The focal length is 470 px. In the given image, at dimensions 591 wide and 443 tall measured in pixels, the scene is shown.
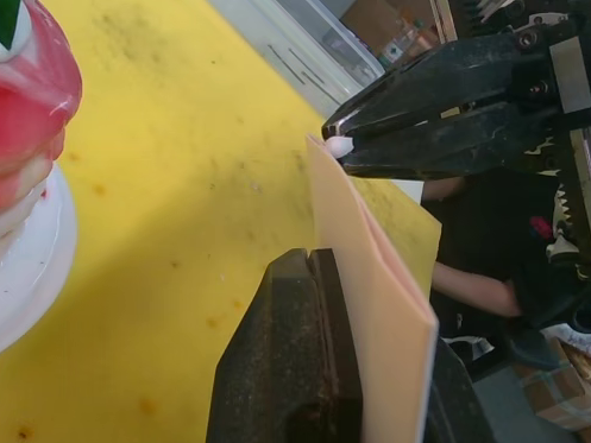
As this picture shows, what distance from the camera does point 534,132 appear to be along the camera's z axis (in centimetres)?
13.0

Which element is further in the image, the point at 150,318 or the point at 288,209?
the point at 288,209

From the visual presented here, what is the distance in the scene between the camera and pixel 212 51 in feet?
1.10

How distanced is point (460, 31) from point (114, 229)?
0.14m

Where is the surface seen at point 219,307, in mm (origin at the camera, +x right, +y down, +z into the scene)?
(-29, 33, 183)

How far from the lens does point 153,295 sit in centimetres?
16.4

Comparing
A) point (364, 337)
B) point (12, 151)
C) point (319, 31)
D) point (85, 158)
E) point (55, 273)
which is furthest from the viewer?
point (319, 31)

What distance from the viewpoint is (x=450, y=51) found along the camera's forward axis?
11.3 cm

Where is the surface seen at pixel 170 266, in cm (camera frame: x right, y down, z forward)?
(-4.7, 1.7, 17.8)

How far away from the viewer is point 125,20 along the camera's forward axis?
294 mm

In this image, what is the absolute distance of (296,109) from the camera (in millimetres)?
359

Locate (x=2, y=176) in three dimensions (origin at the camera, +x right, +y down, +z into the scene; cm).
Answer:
(-6.3, -1.0, 9.9)

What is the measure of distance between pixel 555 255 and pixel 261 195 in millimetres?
144

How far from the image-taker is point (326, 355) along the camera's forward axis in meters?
0.06

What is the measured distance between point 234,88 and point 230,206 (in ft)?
0.38

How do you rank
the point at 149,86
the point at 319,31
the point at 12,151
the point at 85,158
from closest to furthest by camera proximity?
the point at 12,151 → the point at 85,158 → the point at 149,86 → the point at 319,31

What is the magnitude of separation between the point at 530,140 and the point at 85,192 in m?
0.15

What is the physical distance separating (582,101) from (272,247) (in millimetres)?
144

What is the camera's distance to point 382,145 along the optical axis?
10.3cm

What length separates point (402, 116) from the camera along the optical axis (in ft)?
0.34

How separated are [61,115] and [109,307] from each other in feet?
0.22

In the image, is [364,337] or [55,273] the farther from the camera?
[55,273]

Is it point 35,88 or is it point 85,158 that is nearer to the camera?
point 35,88
